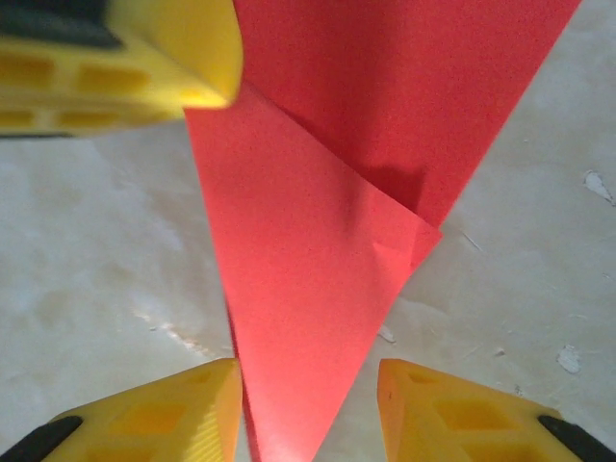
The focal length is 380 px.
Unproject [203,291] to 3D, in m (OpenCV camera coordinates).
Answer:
(-0.037, 0.020, 0.133)

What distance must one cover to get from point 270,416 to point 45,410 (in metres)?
0.085

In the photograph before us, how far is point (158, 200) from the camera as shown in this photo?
139 millimetres

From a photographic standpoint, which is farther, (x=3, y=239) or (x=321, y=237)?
(x=3, y=239)

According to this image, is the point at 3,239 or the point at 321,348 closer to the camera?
the point at 321,348

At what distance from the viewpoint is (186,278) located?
134mm

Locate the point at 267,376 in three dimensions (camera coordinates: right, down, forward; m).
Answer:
(-0.013, 0.046, 0.122)

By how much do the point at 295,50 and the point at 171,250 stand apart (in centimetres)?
8.4

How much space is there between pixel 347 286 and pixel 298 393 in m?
0.038

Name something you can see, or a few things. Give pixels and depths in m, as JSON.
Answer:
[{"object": "pointed panel", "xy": [308, 240], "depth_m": 0.116}]

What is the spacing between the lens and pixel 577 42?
12.3cm

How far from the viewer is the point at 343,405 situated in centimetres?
12.2

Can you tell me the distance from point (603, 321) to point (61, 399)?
18.4 cm

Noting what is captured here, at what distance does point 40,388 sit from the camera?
138 millimetres

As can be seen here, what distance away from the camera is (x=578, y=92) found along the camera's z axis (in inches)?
4.77

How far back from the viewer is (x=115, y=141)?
0.145m

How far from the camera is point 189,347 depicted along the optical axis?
0.431 feet

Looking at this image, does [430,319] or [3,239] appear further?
[3,239]
